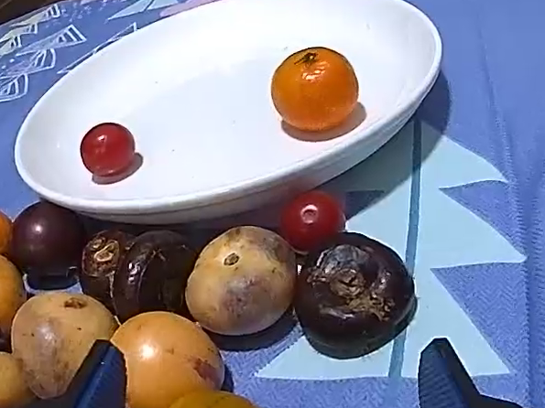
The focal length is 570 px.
Which side of the small orange at (315, 89), right or left, should a spoon go if it must sit between the small orange at (315, 89) and the cherry tomato at (107, 150) in the picture?
=> left
In a horizontally flipped copy of this photo, which side of the small orange at (315, 89) would the cherry tomato at (107, 150) be on: right or left?
=> right
